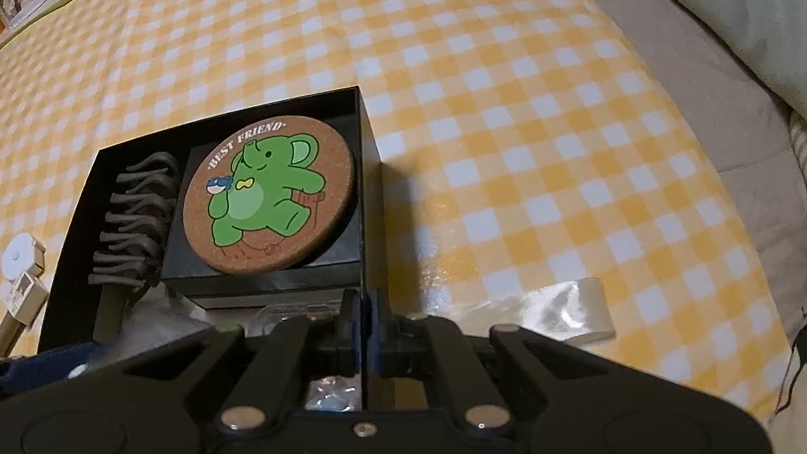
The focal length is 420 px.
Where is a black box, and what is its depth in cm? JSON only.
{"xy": [202, 285], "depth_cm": 21.0}
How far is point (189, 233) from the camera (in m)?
0.210
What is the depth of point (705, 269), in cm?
18.8
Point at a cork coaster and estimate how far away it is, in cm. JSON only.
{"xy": [271, 191], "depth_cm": 21.2}
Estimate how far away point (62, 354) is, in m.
0.153
